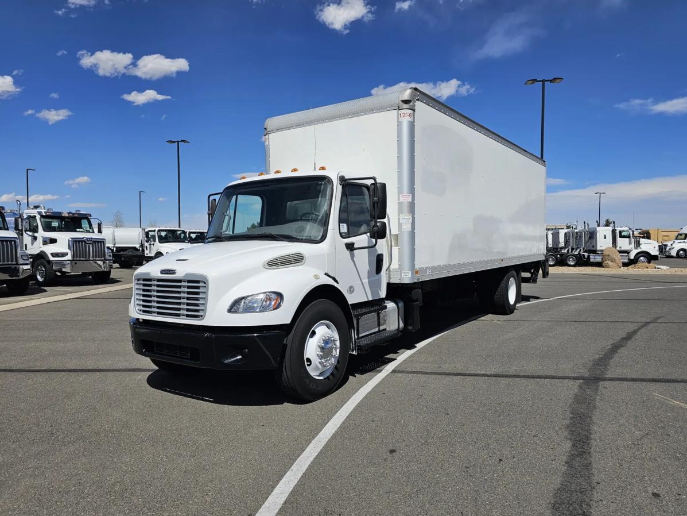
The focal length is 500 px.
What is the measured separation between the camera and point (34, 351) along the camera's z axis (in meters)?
7.43

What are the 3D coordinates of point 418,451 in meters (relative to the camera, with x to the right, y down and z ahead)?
(0.57, 1.47, 3.82)

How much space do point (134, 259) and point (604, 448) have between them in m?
31.0

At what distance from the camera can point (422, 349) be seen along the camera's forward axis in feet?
24.1

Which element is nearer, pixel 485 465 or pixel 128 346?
pixel 485 465

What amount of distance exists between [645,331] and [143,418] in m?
8.09

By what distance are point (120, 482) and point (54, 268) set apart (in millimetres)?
16502

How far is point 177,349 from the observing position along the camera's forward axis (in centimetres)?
477

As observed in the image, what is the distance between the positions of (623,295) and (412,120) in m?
11.4

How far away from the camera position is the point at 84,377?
5.97 metres

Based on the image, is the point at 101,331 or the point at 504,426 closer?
the point at 504,426

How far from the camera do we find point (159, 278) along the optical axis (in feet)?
16.2

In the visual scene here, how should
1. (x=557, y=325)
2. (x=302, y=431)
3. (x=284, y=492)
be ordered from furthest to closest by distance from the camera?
(x=557, y=325)
(x=302, y=431)
(x=284, y=492)

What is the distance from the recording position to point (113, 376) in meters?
6.04

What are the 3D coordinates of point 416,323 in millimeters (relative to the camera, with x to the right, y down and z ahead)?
(1008, 900, 6953)

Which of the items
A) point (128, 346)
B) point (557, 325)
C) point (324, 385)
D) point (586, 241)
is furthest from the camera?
point (586, 241)

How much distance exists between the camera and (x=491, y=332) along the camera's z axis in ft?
28.2

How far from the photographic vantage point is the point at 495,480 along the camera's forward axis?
335 centimetres

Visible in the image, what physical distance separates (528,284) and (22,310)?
16.1 m

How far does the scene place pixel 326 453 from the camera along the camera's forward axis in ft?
12.5

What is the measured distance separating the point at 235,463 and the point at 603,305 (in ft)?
36.3

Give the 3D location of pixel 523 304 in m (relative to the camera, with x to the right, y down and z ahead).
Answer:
(4.55, 1.17, 12.69)
